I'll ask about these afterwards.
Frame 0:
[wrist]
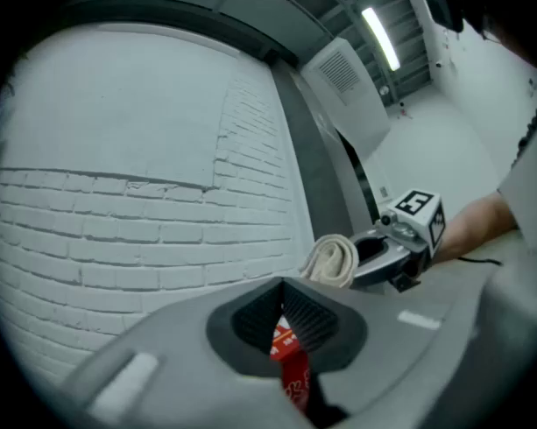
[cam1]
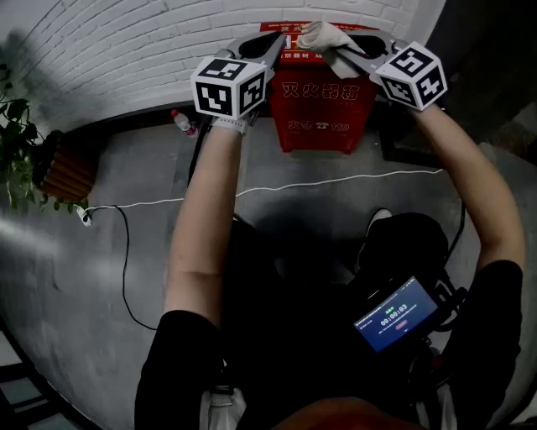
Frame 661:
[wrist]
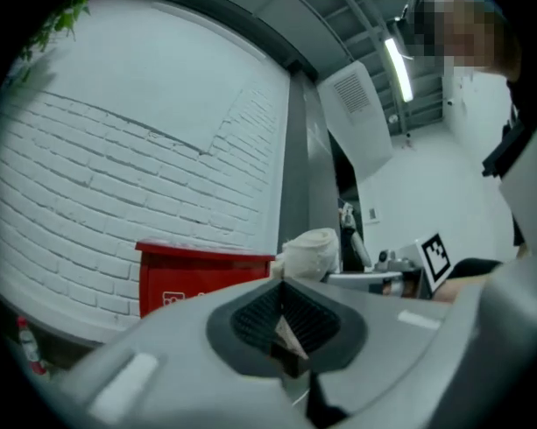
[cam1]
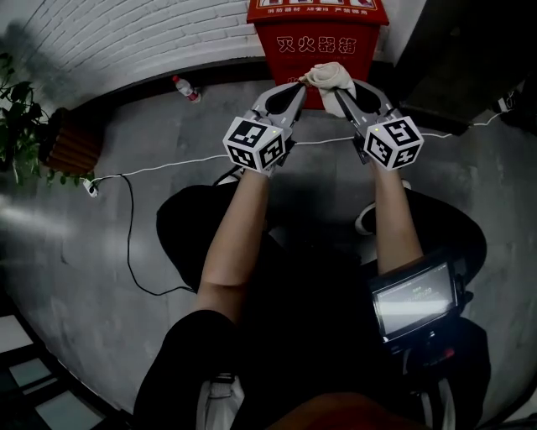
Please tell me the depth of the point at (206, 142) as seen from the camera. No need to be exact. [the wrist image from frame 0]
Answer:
Roughly 464mm.
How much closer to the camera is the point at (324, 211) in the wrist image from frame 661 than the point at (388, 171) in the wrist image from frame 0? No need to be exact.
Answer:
1219mm.
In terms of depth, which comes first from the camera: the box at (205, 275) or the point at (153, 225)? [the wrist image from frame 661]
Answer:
The box at (205, 275).
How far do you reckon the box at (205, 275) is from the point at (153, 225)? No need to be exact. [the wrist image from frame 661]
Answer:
Roughly 301mm.
